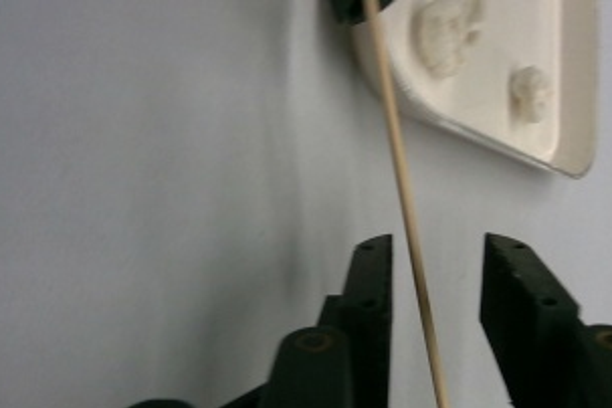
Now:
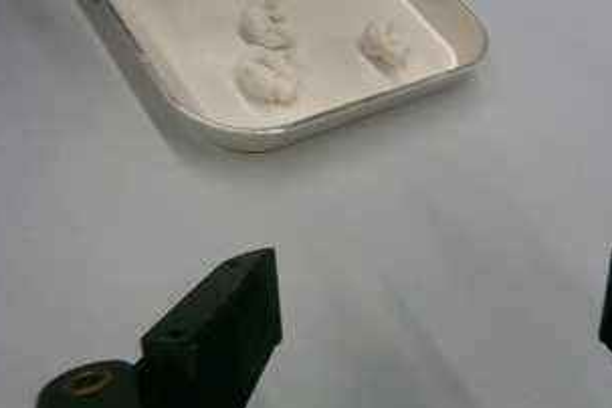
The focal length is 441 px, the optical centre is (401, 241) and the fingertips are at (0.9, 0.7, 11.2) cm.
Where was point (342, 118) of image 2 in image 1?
[462, 135]
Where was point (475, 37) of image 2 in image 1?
[585, 152]
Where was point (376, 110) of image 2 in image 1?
[485, 146]
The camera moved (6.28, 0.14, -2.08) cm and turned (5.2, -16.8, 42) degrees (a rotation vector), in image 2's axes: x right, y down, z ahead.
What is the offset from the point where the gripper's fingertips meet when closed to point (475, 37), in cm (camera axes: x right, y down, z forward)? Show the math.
Match in image 1: (585, 152)
Lens distortion: small
With the camera's turn undone = (585, 152) rotated by (-5.2, 16.8, -42) degrees = (627, 19)
Shift in x = 627 - 475 = 152 px
Pixels from centre = 627 - 401 = 226 px
Depth = (focal length * move right - pixels from centre * move ahead) / shift = (441 * 6.28 - 226 * (-2.08)) / 152 = (2769.48 - (-470.08)) / 152 = 3239.56 / 152 = 21.3 cm
Right of the camera = (x - centre x) * depth / focal length = (475 - 401) * 21.3 / 441 = 3.6 cm
Down from the camera = (y - centre y) * depth / focal length = (37 - 241) * 21.3 / 441 = -9.9 cm
Offset = (right, down, depth) - fingertips = (3.6, -9.9, 21.3) - (0.9, 0.7, 11.2) = (2.7, -10.6, 10.1) cm
Between the fingers? no
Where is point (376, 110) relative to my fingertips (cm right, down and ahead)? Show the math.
Match in image 1: (485, 146)
Lens distortion: small
With the camera's turn undone = (485, 146) rotated by (-5.2, 16.8, -42) degrees = (535, 98)
Shift in x = 535 - 376 = 159 px
Pixels from centre = 535 - 401 = 134 px
Depth = (focal length * move right - pixels from centre * move ahead) / shift = (441 * 6.28 - 134 * (-2.08)) / 159 = (2769.48 - (-278.72)) / 159 = 3048.2 / 159 = 19.2 cm
Right of the camera = (x - centre x) * depth / focal length = (376 - 401) * 19.2 / 441 = -1.1 cm
Down from the camera = (y - centre y) * depth / focal length = (110 - 241) * 19.2 / 441 = -5.7 cm
Offset = (right, down, depth) - fingertips = (-1.1, -5.7, 19.2) - (0.9, 0.7, 11.2) = (-2.0, -6.4, 8.0) cm
Between the fingers? no
